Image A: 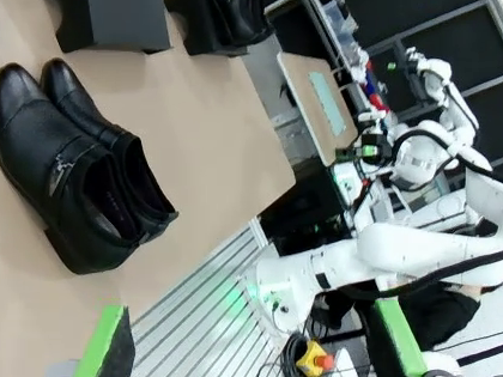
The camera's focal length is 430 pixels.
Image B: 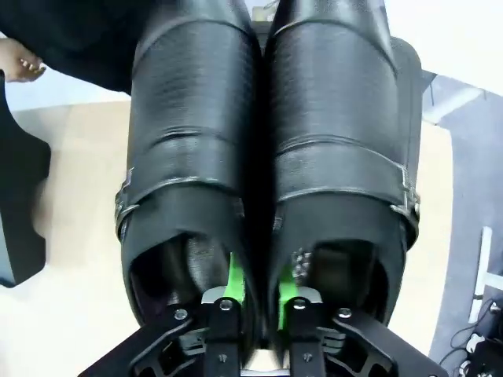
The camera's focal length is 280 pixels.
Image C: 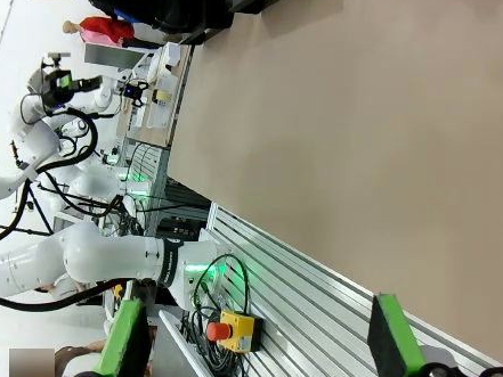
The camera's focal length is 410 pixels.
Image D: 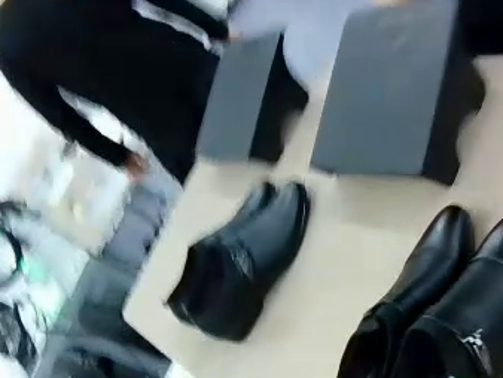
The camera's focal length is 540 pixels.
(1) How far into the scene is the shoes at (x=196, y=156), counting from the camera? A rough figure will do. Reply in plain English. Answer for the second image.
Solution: 10 cm.
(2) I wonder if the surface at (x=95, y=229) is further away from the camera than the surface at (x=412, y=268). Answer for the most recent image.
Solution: yep
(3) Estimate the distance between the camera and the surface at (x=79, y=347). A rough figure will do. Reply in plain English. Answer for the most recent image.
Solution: Maybe 200 cm.
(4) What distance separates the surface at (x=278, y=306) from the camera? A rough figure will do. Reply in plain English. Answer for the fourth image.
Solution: I'd estimate 77 cm.
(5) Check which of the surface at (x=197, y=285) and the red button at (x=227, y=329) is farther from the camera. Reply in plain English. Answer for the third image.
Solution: The surface at (x=197, y=285) is farther.
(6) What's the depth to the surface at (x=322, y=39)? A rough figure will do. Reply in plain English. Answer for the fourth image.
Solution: That's 304 cm.
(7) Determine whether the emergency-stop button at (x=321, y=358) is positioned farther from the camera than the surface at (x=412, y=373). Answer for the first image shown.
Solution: yep
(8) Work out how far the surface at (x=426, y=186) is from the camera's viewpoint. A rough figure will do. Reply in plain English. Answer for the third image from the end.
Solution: Its depth is about 27 cm.
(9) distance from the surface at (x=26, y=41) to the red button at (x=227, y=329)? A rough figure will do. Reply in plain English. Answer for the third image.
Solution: Around 514 cm, point to point.
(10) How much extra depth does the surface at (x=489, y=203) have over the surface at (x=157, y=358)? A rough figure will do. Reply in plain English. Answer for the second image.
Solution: Looks like 95 cm.
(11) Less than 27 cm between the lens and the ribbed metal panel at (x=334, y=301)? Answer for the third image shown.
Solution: nope
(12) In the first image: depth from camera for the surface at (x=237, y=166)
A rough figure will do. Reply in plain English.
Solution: That's 95 cm.
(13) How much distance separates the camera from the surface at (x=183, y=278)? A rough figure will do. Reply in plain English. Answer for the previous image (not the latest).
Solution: Estimated at 101 cm.
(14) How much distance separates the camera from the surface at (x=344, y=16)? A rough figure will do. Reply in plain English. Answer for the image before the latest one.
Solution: It's roughly 49 cm from the lens.
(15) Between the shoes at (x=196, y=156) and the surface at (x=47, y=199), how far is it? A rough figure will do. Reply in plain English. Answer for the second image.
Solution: ~32 cm
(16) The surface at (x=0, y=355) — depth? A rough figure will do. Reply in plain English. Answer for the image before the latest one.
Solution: Roughly 302 cm.
